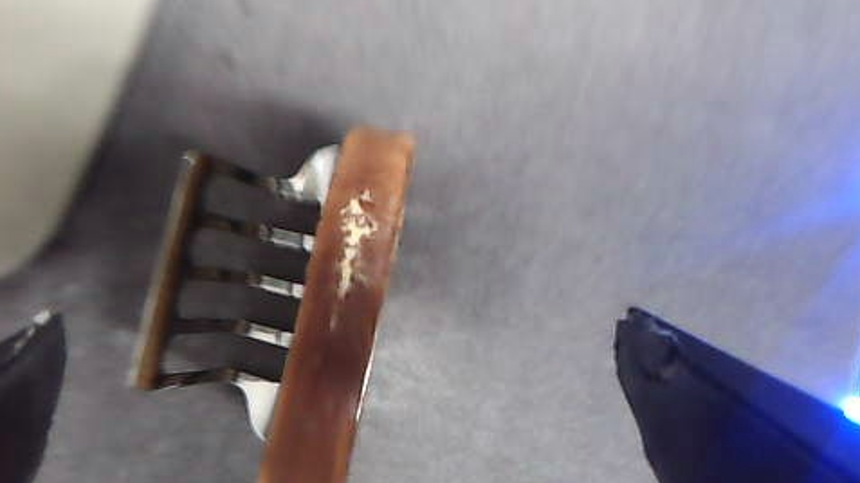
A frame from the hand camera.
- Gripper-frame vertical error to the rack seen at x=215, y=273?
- Down by 0.069 m.
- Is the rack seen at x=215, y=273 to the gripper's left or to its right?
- Left.
